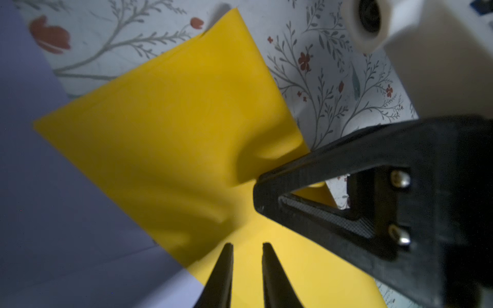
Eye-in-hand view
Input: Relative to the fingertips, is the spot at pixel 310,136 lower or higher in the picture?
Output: Higher
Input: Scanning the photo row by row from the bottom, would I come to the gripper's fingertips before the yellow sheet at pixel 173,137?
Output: Yes
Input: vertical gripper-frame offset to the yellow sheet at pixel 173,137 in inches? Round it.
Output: 2 up
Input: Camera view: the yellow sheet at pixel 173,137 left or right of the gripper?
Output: left
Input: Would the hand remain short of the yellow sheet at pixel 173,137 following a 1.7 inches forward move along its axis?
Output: No
